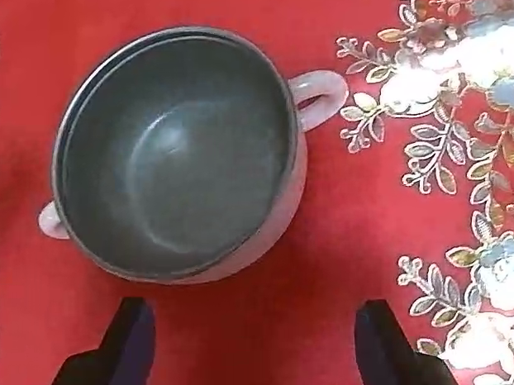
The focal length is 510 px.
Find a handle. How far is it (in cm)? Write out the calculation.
Position in the image: (317, 92)
Endpoints: (314, 71), (327, 119)
Size in the image = √((327 − 314)² + (119 − 71)²) = 50 px
True size ≈ 2.2 cm
Depth = focal length × true size ÷ size in the image = 510 × 2.2 ÷ 50 = 22.4 cm
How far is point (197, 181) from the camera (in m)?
0.227
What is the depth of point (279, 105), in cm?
19.2
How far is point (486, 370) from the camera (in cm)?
17.6
